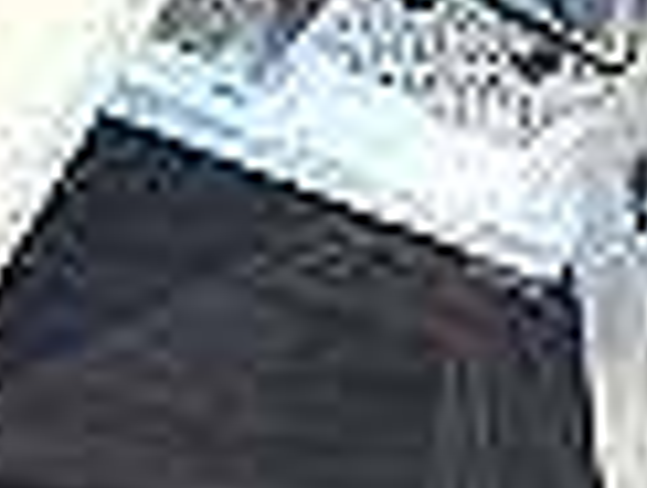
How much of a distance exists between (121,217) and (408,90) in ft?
1.001

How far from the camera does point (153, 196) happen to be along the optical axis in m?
0.908

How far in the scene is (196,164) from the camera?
3.081ft

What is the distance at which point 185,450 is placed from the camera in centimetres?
83.4

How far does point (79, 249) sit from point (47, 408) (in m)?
0.139

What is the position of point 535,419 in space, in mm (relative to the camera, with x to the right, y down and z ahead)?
(228, 188, 1009)

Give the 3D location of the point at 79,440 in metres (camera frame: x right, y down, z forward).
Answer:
(-0.190, 0.155, 0.799)

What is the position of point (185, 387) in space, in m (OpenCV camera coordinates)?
(-0.116, 0.123, 0.855)

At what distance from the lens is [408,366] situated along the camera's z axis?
0.963 metres

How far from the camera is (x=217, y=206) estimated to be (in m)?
0.933

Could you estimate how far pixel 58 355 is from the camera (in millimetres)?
815

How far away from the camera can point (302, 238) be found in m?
0.964

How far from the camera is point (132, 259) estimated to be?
874mm

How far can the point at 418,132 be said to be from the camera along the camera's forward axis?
974 mm

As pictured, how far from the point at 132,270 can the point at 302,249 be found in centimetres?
17.1
